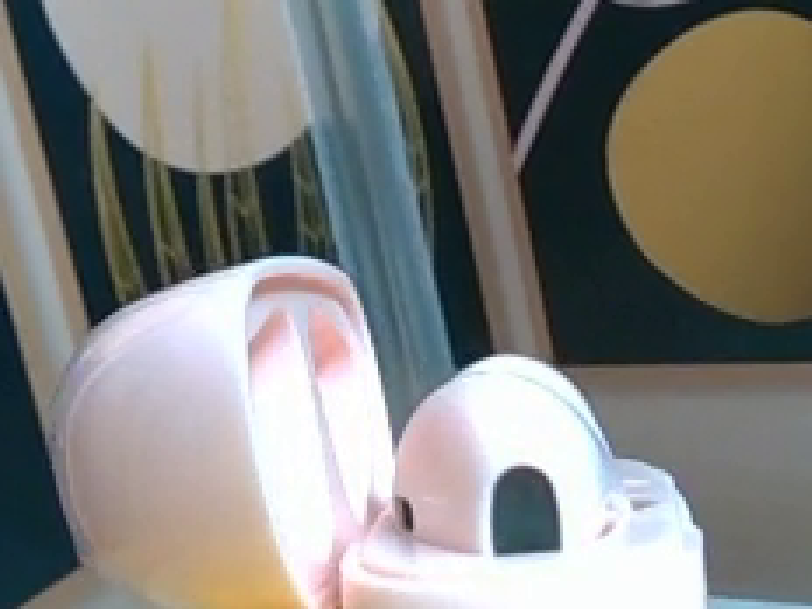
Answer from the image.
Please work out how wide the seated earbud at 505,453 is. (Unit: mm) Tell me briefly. The estimated width of the seated earbud at 505,453 is 12 mm.
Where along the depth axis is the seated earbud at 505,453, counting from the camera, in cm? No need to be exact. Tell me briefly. Seen from the camera, the seated earbud at 505,453 lies at a depth of 7 cm.
